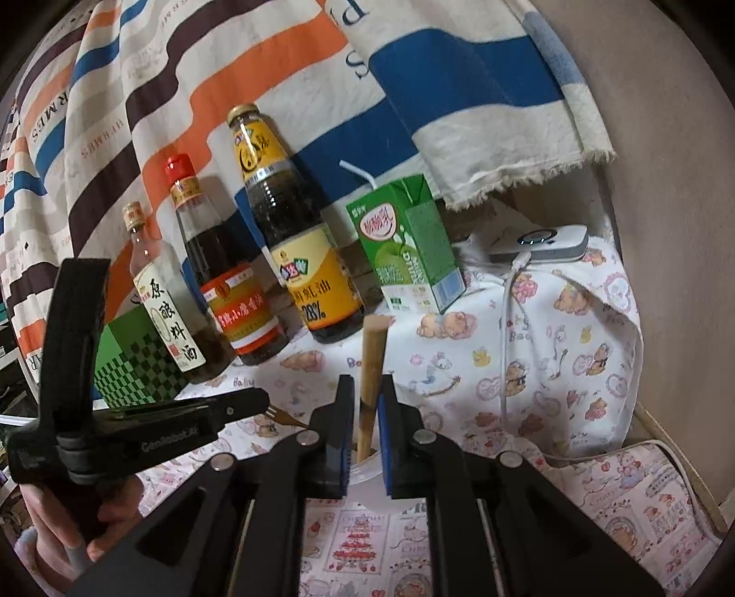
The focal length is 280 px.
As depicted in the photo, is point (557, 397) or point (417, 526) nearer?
point (417, 526)

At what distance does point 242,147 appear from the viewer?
0.201 m

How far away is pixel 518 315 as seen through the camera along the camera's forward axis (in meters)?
0.204

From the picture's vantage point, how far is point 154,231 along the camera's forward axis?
285mm

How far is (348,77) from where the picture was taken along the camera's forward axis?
201 mm

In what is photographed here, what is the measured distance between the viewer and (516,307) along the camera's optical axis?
20.2 cm

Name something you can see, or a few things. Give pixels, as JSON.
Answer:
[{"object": "wooden stick", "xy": [373, 362]}]

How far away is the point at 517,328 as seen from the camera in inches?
8.26

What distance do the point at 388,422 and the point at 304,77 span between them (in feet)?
0.964

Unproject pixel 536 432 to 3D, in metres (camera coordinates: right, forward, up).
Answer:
(0.179, 0.234, -0.129)

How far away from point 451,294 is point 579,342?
0.451 feet

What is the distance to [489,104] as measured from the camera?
120 millimetres

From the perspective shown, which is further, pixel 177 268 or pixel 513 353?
pixel 177 268

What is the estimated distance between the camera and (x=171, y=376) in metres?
0.304

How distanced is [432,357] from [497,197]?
202 millimetres

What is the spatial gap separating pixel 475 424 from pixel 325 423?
8.51 inches

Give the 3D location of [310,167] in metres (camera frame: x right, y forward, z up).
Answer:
(-0.052, 0.241, 0.135)

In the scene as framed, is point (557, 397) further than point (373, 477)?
Yes
